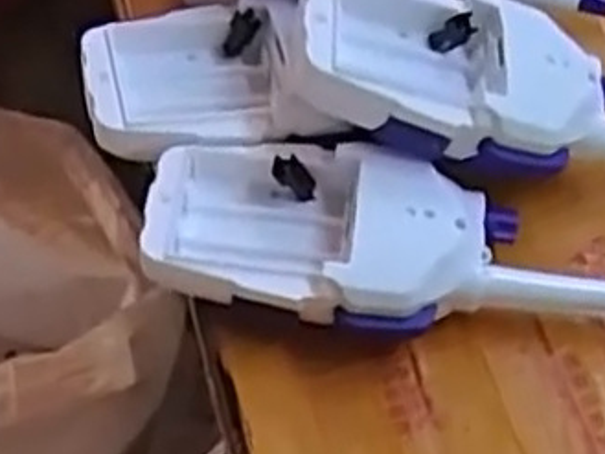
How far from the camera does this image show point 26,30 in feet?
4.236

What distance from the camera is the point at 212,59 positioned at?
43.5 centimetres

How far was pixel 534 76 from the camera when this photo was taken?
0.383 meters

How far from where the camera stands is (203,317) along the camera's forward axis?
38.6 cm

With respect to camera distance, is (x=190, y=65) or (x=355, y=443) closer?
(x=355, y=443)

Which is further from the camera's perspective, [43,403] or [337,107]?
[43,403]

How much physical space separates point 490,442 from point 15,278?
365 mm

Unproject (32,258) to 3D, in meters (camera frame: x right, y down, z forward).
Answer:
(-0.141, 0.017, 0.615)

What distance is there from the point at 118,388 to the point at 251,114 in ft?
0.597

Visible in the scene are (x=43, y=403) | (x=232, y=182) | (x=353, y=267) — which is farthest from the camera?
(x=43, y=403)

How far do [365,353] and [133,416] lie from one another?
0.613 feet

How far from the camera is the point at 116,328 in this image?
1.761 ft

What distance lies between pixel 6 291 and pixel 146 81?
292mm

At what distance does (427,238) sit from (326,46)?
0.072 m

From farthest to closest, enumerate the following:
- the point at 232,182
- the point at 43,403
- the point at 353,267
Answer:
the point at 43,403 > the point at 232,182 > the point at 353,267

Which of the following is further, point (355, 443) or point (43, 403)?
point (43, 403)

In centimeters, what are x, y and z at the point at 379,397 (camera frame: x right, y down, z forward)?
(2.5, 5.6, 37.4)

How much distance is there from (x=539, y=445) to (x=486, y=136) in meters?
0.103

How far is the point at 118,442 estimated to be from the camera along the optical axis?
0.539 meters

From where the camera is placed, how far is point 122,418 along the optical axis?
1.758 ft

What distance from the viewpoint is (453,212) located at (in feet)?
1.227

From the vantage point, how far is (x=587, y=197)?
417 mm

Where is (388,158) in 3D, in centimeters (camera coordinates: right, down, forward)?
(2.9, -2.3, 38.7)
